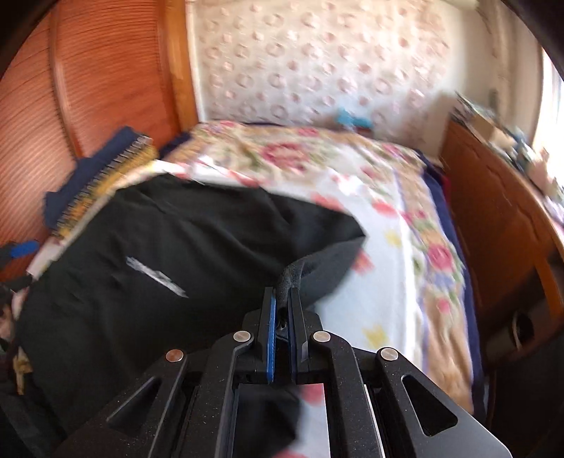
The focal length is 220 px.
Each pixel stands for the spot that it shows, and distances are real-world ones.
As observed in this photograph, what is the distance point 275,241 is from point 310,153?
2.883 feet

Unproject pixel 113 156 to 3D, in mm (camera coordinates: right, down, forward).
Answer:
(-354, -181, 340)

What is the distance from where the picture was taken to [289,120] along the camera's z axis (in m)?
1.83

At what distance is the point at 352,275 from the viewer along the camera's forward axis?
235 mm

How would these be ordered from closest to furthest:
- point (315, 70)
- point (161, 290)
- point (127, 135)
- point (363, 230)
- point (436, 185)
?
point (161, 290)
point (363, 230)
point (127, 135)
point (436, 185)
point (315, 70)

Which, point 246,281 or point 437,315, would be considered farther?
point 437,315

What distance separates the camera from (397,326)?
192 mm

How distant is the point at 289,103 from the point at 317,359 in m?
2.08

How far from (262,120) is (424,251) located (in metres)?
1.88

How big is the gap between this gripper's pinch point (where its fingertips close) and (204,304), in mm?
126

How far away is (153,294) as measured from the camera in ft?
0.73

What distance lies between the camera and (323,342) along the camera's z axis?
0.07 meters

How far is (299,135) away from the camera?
1180mm

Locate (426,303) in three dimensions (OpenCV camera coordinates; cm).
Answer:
(37.8, 16.2, 45.9)

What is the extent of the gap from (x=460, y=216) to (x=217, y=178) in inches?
61.80

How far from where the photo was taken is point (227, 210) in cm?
32.0

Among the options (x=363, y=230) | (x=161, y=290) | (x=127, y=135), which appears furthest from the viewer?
(x=127, y=135)

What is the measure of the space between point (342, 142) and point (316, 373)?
4.094 feet

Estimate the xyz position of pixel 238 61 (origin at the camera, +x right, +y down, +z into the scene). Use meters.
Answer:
(-0.387, -1.662, 1.486)

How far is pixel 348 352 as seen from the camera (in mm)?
64

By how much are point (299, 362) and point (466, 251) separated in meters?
1.52

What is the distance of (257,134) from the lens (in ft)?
3.99

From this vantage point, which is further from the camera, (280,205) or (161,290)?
(280,205)

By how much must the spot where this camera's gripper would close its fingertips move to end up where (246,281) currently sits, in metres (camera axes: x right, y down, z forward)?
(-0.038, 0.008, 0.108)

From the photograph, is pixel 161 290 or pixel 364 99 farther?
pixel 364 99

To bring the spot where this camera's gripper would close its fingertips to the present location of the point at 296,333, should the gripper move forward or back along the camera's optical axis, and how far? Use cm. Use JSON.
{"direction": "back", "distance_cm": 5.1}

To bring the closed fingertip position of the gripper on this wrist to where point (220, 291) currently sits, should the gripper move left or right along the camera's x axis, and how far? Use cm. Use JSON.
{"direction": "left", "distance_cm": 6.7}
